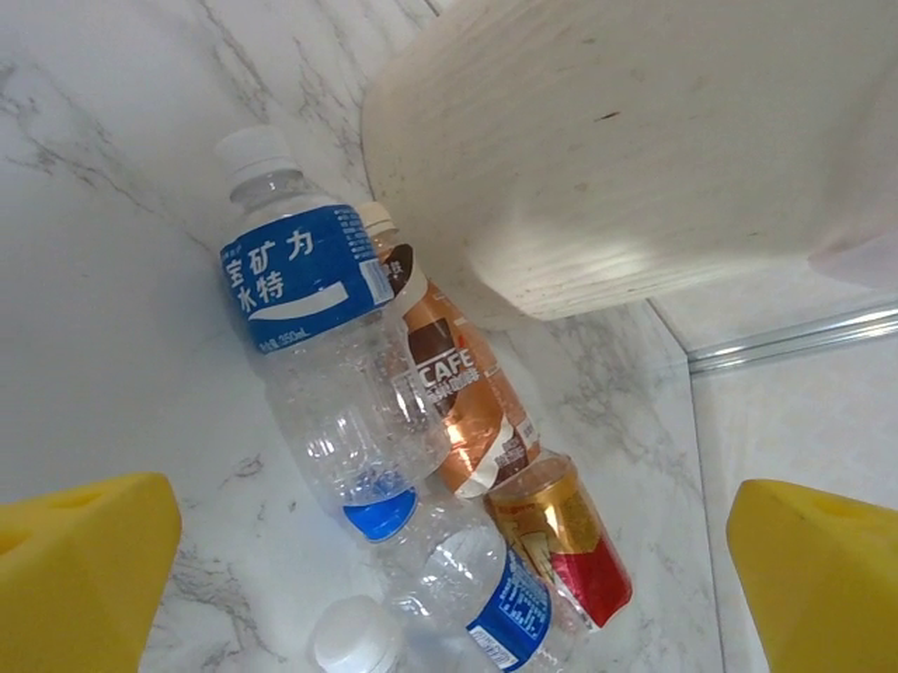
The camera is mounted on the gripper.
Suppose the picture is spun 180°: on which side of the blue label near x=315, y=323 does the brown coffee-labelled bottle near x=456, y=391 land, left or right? left
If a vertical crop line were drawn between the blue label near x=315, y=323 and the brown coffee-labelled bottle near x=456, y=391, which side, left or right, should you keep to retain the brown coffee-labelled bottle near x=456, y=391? right
